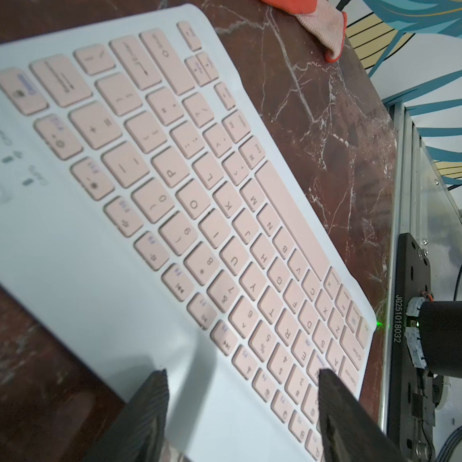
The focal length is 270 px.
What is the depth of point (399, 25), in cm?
34.0
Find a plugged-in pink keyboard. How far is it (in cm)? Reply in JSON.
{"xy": [174, 168], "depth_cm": 12.4}
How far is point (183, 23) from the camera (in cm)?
14.3
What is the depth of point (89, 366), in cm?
9.3
